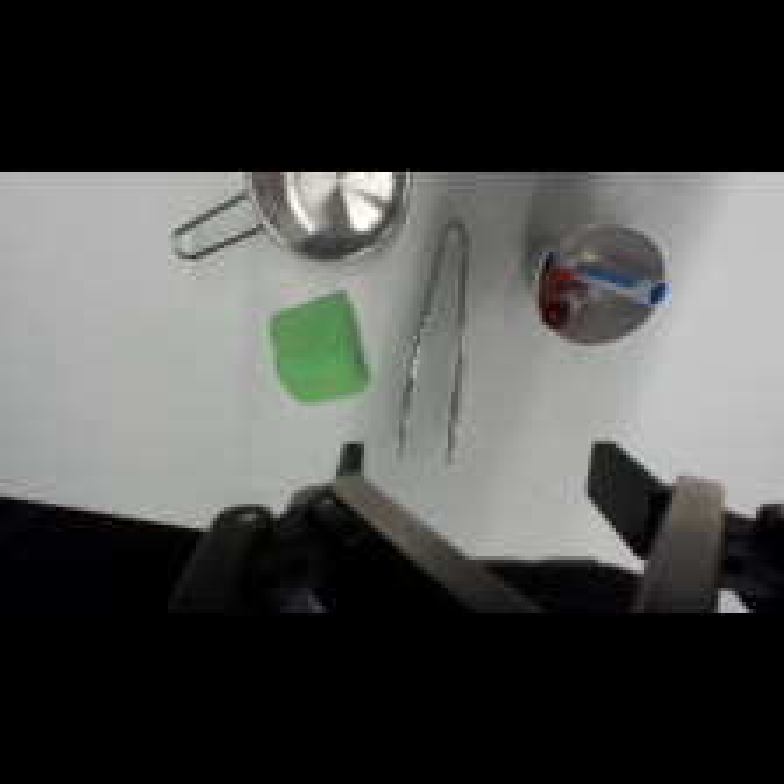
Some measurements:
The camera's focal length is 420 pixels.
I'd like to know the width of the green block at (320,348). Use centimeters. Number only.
8.2
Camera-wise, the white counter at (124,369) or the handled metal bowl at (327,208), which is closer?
handled metal bowl
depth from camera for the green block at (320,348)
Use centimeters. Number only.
40.9
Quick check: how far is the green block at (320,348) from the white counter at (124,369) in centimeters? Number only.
24.0
